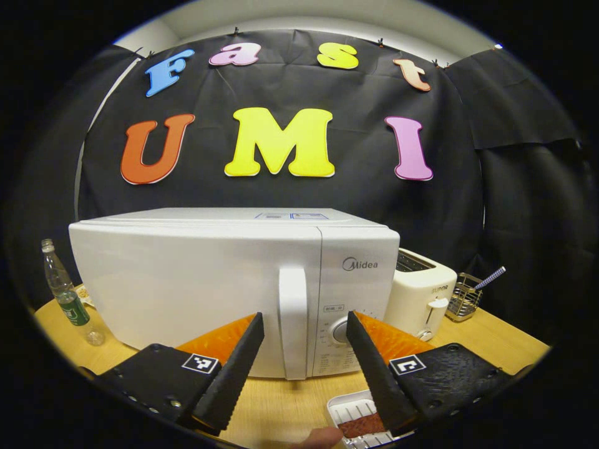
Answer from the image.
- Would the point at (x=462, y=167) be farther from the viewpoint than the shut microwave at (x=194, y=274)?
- yes
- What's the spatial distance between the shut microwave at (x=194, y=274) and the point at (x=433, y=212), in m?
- 0.712 meters
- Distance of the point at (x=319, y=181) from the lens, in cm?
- 59.5 centimeters
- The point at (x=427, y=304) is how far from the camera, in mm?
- 212 millimeters
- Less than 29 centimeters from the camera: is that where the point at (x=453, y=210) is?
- no
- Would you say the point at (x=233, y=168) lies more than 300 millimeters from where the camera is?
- yes
